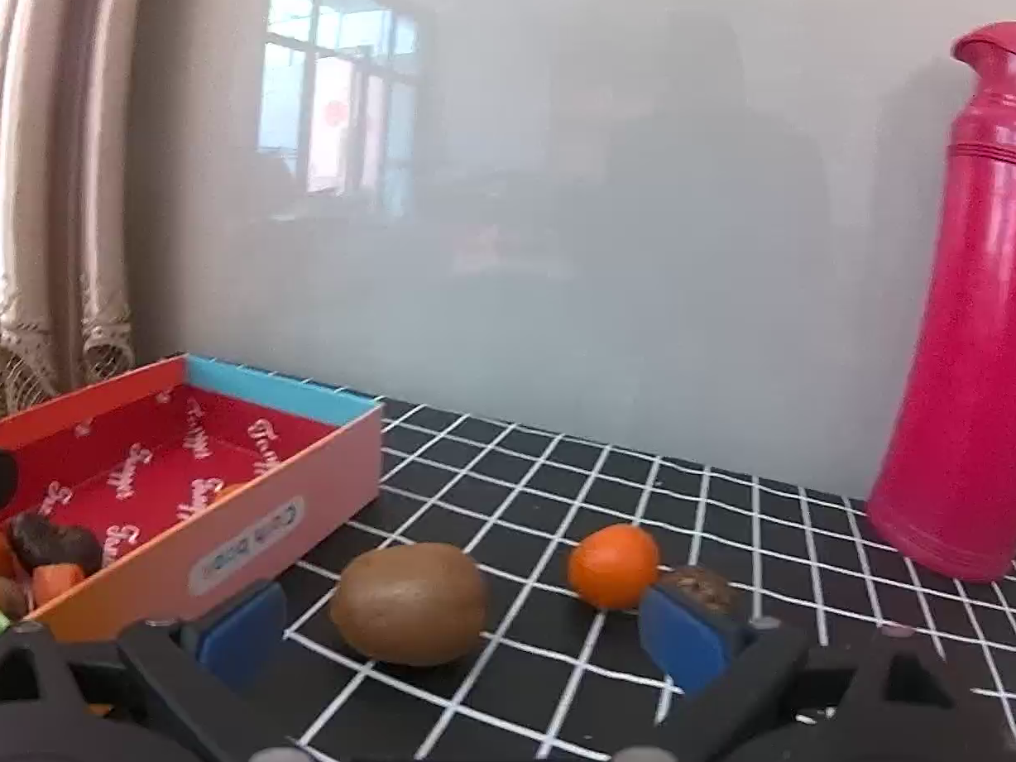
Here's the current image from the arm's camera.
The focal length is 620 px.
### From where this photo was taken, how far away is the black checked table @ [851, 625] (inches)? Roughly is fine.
11 in

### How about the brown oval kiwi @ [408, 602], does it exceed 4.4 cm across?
yes

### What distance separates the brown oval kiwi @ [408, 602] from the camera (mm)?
228 mm

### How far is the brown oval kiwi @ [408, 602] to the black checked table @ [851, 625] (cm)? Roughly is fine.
24 cm

